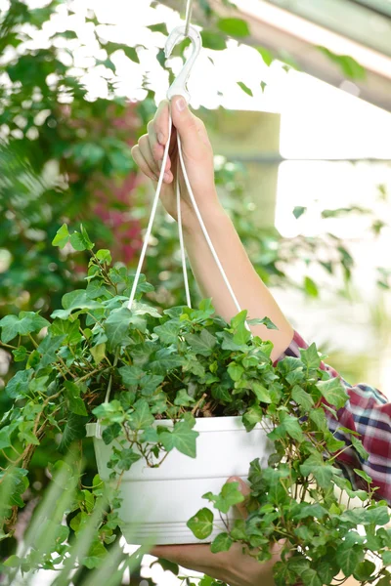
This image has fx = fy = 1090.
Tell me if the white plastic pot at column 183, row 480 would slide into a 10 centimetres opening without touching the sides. No.
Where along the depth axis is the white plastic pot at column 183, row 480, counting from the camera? Close to 59.0 inches.
